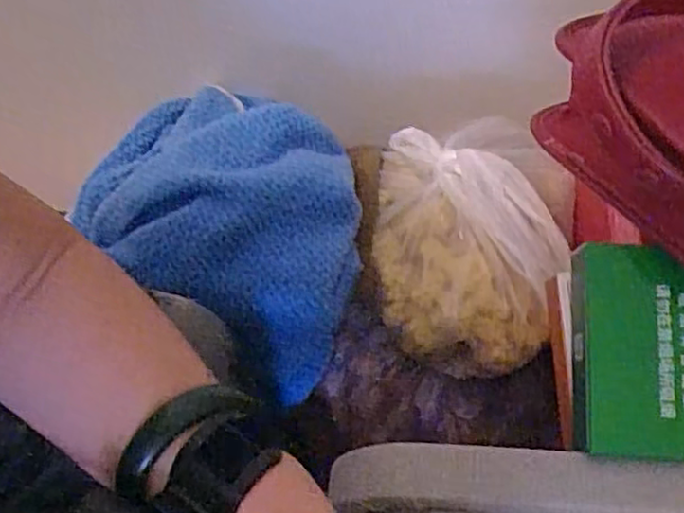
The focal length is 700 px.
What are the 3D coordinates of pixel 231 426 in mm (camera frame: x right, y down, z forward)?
(-50, 77, 318)

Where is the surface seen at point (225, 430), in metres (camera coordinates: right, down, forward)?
(-0.053, 0.079, 0.318)

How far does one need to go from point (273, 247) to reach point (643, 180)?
0.274 meters

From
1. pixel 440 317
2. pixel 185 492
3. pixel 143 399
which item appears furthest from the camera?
pixel 440 317

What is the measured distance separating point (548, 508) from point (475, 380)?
222mm

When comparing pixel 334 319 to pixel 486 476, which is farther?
pixel 334 319

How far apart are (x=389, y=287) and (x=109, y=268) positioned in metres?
0.257

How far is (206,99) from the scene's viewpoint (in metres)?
0.682

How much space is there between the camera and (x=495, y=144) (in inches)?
24.40

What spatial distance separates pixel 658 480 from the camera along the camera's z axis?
1.150ft

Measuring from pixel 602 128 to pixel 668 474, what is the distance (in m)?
0.177

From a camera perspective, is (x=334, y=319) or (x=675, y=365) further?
(x=334, y=319)

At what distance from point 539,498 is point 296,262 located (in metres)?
0.257

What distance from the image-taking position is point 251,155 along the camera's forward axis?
563 mm

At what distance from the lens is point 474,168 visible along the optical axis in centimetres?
56.3

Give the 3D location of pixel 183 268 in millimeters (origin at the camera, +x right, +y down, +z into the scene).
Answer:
(-120, 9, 533)

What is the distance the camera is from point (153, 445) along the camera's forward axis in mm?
318

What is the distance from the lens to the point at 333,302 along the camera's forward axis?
55.7 centimetres

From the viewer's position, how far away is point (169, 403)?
1.082 feet

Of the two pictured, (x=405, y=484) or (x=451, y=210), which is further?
(x=451, y=210)

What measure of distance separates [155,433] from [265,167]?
0.914ft

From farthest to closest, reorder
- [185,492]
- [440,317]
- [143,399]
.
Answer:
1. [440,317]
2. [143,399]
3. [185,492]

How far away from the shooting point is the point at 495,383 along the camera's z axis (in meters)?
0.570
